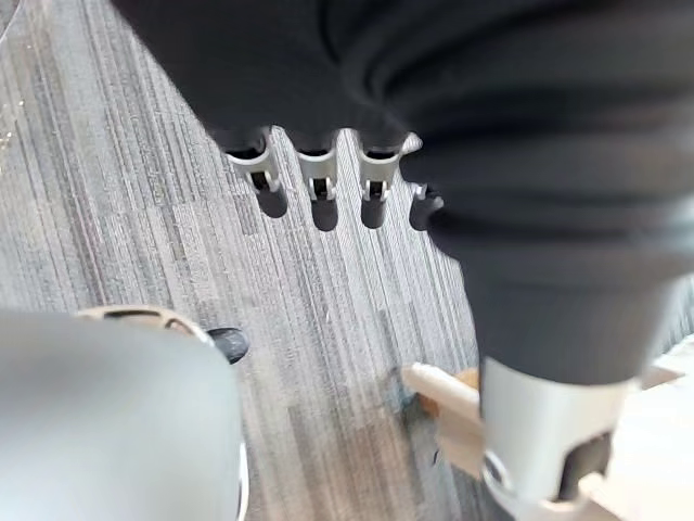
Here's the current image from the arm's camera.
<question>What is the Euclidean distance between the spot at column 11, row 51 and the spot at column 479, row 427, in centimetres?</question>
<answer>86.1 cm.</answer>
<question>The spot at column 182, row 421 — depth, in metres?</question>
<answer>0.128 m.</answer>
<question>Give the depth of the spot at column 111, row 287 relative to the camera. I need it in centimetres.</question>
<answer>47.1 cm.</answer>
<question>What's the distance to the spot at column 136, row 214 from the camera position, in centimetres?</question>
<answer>48.4 cm.</answer>
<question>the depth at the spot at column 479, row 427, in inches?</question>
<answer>20.0 in.</answer>
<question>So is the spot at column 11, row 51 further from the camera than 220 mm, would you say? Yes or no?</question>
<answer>Yes.</answer>
